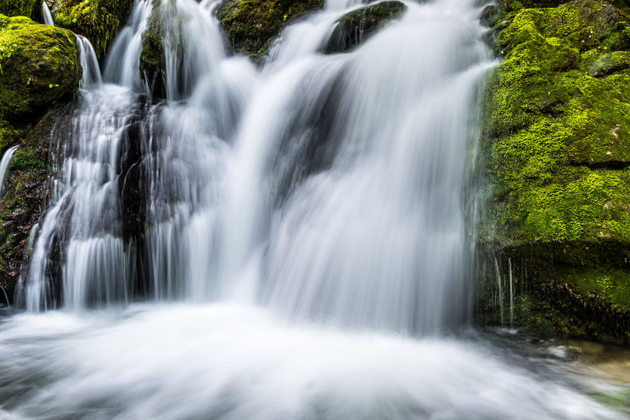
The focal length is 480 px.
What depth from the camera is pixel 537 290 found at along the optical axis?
4504mm

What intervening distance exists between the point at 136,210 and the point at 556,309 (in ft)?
16.6

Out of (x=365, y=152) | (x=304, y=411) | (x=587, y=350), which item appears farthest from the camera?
(x=365, y=152)

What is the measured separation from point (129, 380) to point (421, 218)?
11.0ft

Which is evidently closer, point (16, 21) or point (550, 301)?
point (550, 301)

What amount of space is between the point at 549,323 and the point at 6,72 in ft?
24.4

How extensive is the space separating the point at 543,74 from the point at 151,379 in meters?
4.92

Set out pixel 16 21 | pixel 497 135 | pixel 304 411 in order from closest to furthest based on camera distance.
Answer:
pixel 304 411 < pixel 497 135 < pixel 16 21

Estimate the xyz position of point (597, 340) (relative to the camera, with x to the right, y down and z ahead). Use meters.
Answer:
(2.53, 1.20, 4.31)

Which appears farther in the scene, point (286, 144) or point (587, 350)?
point (286, 144)

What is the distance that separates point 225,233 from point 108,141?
209 cm

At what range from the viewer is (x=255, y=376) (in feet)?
13.4

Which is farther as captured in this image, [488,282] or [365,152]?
[365,152]

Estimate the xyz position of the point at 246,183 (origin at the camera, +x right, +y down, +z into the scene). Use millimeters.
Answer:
(-982, -327, 6704)

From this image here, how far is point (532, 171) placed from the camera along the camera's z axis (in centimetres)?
473

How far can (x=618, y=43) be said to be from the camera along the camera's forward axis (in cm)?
582

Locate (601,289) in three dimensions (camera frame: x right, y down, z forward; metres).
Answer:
(2.48, 0.72, 4.23)

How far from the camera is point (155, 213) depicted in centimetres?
635

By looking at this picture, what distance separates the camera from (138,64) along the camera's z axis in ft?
26.6

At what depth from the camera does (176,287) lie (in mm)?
6158

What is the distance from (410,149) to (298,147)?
1652 mm

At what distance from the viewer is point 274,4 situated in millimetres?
9074

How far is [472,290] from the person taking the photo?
4760 millimetres
